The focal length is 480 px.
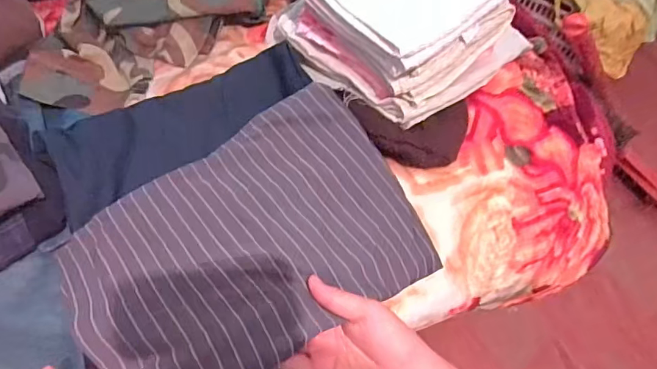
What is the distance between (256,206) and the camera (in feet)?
1.485

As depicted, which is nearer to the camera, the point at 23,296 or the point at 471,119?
the point at 23,296

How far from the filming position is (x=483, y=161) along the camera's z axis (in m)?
0.552

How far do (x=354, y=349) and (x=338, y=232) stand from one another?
0.108 meters

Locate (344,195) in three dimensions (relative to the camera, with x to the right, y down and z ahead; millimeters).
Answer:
(15, 12, 472)

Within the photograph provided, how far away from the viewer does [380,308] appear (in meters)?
0.382

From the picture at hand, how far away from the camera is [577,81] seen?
26.28 inches

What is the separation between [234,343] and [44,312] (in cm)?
22.0

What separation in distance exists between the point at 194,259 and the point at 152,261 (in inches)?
1.57

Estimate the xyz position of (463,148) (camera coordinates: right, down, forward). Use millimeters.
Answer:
(152, -40, 557)

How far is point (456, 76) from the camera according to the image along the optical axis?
54.1 centimetres

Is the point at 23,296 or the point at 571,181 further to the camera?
the point at 571,181

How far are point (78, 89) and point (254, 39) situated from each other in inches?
9.32

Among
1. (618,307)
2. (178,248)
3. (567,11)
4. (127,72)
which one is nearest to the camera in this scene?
(178,248)

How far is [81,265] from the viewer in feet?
1.445

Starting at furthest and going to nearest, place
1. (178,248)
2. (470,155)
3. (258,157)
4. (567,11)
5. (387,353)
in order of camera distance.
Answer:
(567,11)
(470,155)
(258,157)
(178,248)
(387,353)

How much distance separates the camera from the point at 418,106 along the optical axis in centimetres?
52.7

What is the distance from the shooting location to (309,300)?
1.271 feet

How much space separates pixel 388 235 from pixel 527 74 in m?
0.312

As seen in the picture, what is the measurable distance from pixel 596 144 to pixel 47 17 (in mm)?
790

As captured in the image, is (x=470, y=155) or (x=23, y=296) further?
(x=470, y=155)

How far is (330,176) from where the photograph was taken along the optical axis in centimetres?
48.3

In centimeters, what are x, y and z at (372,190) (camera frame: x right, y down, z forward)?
(4.2, 0.7, 47.9)
